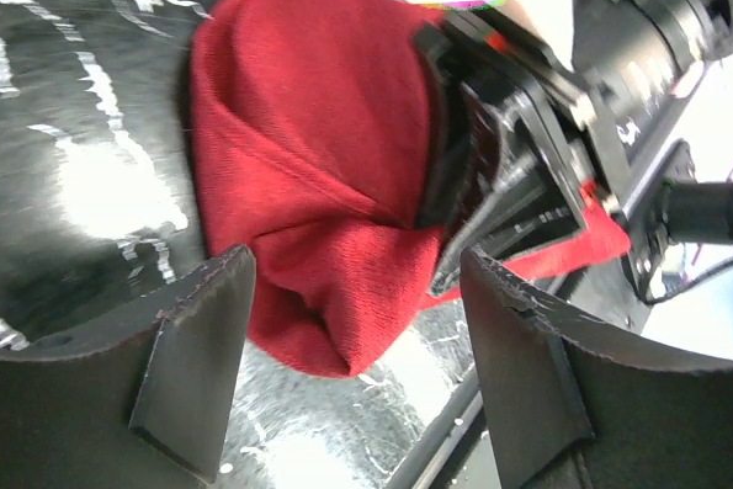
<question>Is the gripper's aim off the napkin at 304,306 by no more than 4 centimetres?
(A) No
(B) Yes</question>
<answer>A</answer>
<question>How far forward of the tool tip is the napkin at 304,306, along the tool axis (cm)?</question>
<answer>1.1 centimetres</answer>
